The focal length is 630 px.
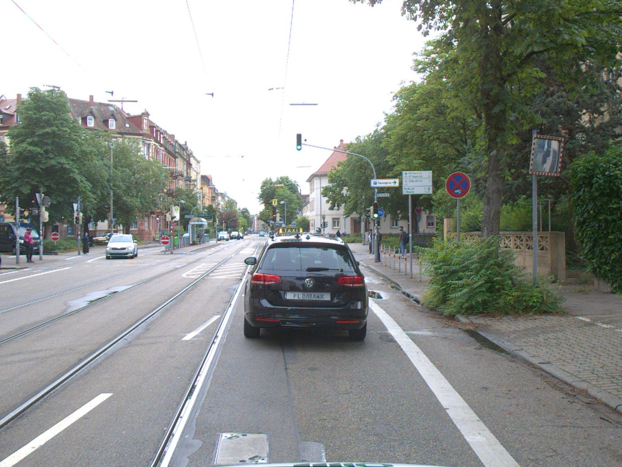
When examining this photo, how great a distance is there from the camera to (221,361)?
25.2 feet

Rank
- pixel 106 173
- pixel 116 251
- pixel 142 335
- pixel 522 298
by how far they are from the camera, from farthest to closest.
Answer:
pixel 106 173, pixel 116 251, pixel 522 298, pixel 142 335

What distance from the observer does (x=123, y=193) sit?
69390 mm

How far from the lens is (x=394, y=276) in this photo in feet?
72.5

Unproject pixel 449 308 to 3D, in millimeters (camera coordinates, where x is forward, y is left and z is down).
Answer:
(12688, -2799, 1438)

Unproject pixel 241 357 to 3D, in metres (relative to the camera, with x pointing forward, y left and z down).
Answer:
(7.68, 0.85, 1.44)

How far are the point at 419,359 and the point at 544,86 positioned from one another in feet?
38.3

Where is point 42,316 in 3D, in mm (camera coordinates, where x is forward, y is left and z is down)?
(11676, 5000, 1473)

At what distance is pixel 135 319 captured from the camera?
11.1m

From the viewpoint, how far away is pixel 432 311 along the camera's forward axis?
43.4 ft

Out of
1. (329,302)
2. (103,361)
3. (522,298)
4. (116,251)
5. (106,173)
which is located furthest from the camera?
(106,173)

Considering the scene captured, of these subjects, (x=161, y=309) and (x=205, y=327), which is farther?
(x=161, y=309)

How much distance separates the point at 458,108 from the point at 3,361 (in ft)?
30.2

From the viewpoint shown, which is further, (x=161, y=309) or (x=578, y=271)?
(x=578, y=271)

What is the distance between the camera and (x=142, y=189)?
7509 cm

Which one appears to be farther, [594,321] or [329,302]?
[594,321]

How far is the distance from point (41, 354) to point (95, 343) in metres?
0.98

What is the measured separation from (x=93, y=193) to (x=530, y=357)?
61.0 metres

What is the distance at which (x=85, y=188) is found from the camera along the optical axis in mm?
54405

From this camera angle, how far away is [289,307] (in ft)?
26.7

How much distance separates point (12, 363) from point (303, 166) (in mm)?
61248

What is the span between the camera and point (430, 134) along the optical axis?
1545 inches

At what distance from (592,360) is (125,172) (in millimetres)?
66453
